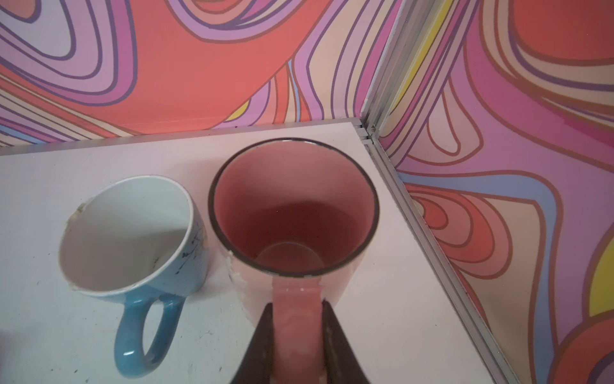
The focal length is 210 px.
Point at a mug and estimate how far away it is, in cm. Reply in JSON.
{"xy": [133, 252], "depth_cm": 19.2}
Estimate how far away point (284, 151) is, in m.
0.139
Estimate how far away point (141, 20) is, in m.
0.252
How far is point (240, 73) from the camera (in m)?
0.320
